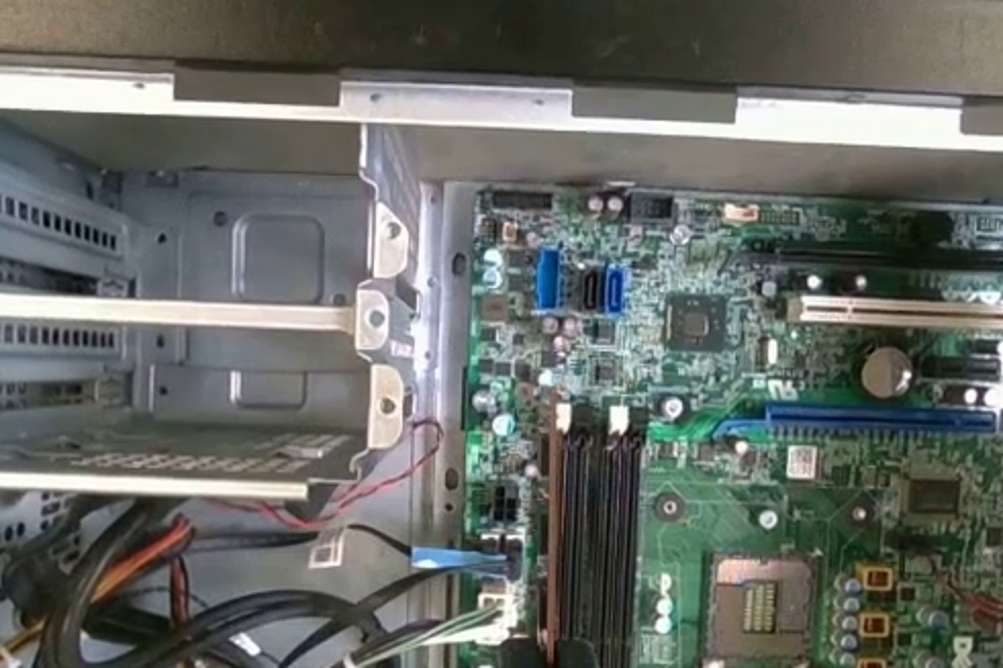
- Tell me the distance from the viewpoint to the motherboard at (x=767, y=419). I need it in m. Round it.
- Roughly 0.31 m from the viewpoint.
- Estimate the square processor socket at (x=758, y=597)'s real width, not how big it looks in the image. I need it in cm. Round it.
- My estimate is 4 cm.
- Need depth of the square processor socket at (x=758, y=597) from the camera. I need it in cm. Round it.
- 32 cm.
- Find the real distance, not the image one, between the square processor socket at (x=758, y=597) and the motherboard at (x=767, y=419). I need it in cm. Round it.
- About 7 cm, straight-line.
